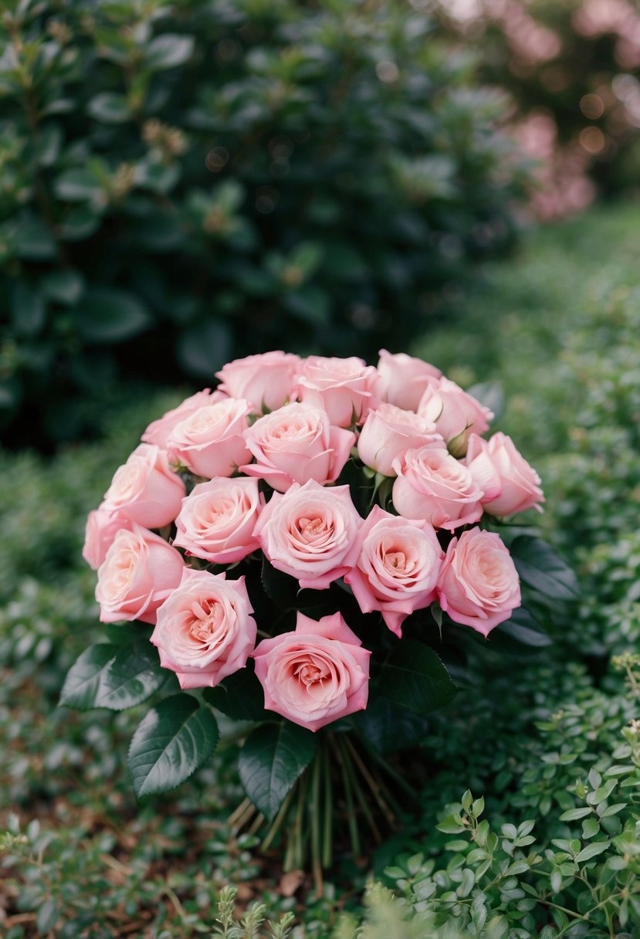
Query: width check, the rose bloom near 395,566 vs 10 centimetres: is it wider
Result: No.
Query: width check, the green leaf near 171,744 vs 8.4 centimetres: is it wider
Result: No.
Query: camera to the green leaf near 171,744 distance pls
Use centimeters. No need to be exact. Write numbers in words.
Result: Seventy centimetres.
Query: Measure the straight-line distance from the green leaf near 171,744 to the rose bloom near 395,566. Use centimeters. No need to be exact. Write numbers in words.
Result: Twenty-one centimetres.
Query: How far from the camera would you say the rose bloom near 395,566 is (centimeters)? No need to be exact. Write numbers in words.
Result: Sixty-six centimetres.
